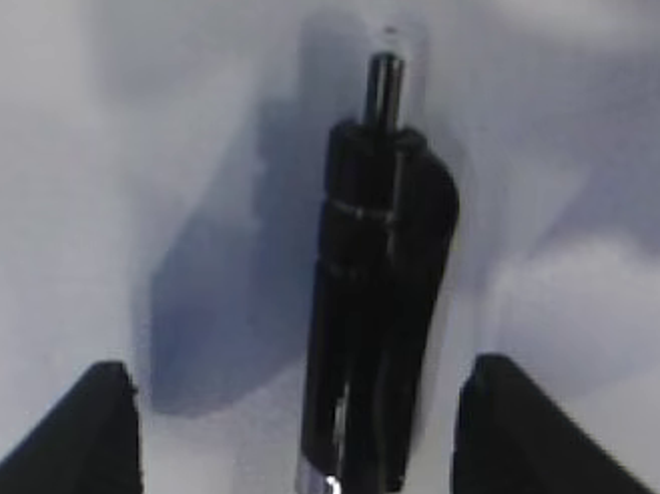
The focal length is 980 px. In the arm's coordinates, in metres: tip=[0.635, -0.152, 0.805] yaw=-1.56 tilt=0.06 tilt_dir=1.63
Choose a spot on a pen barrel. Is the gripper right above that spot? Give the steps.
Pen barrel: pixel (362, 378)
Going straight down, the gripper lands at: (291, 380)
Error right in the image ≈ 0.009 m
Error up in the image ≈ 0.002 m
Image right, in the arm's axes = (cos(yaw), sin(yaw)) = (cos(-1.56), sin(-1.56)) = (0.011, -1.000)
Image up, in the arm's axes = (-sin(yaw), cos(yaw)) = (1.000, 0.011)
Move = error right * image right + error up * image up = 0.009 * (0.011, -1.000) + 0.002 * (1.000, 0.011) = (0.002, -0.009) m
Target = tip + move = (0.635, -0.152) + (0.002, -0.009) = (0.637, -0.161) m
Distance to move = sqrt(0.002^2 + (-0.009)^2) = 0.009 m
Lined up (within 0.02 m)? 0.009 < 0.02, so yes
